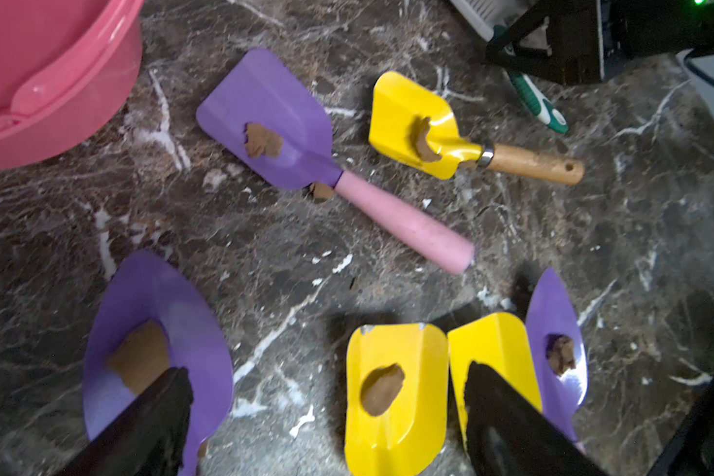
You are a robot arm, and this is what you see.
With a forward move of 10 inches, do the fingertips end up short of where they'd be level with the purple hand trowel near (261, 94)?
no
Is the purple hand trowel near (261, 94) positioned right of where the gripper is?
no
